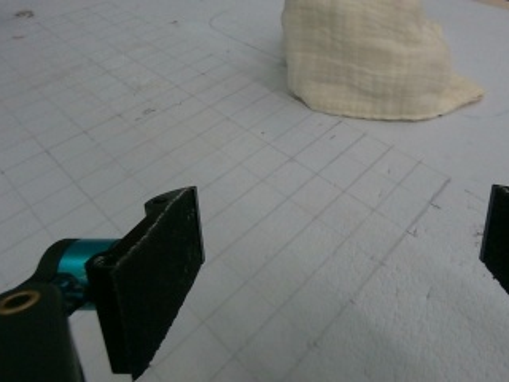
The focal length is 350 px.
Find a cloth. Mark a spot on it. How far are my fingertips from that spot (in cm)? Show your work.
Where the fingertips would meet: pixel (332, 210), depth ≈ 11.2 cm
Cloth: pixel (369, 70), depth ≈ 22.3 cm
Forward = object depth − fingertip depth = 22.3 − 11.2 = 11.1 cm
Right of the fingertips ≈ 3.3 cm
Down from the fingertips ≈ -8.4 cm
Straight-line distance = √(forward² + right² + down²) = √(11.1² + 3.3² + (-8.4)²) = 14.3 cm
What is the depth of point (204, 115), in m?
0.23
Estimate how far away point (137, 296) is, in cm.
6.8
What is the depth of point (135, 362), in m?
0.07
